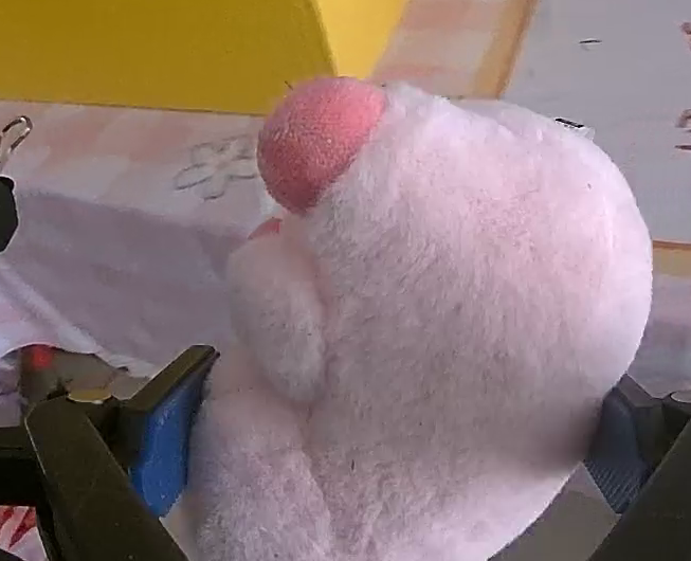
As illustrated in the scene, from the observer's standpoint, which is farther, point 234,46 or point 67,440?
point 234,46

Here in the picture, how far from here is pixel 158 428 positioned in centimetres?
10.6

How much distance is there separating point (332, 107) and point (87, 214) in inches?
11.27

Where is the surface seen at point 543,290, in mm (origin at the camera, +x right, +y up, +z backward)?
(26, -2, -102)

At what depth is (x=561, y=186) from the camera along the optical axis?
103 millimetres

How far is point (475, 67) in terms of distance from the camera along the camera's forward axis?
343 millimetres

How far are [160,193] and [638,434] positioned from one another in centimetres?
27.9

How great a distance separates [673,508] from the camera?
0.070 meters

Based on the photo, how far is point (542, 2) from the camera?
36.1 centimetres

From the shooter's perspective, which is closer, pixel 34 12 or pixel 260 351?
pixel 260 351

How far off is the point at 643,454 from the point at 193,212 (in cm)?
26.2

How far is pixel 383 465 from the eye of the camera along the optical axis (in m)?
0.109

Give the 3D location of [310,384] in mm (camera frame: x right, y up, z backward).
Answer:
(-5, -15, -110)

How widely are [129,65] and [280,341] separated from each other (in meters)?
0.287

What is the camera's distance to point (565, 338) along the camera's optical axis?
0.103 m

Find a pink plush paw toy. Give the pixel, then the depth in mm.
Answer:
[433,306], 103 mm

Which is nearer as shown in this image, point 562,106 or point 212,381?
point 212,381

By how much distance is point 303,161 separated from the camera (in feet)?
0.338
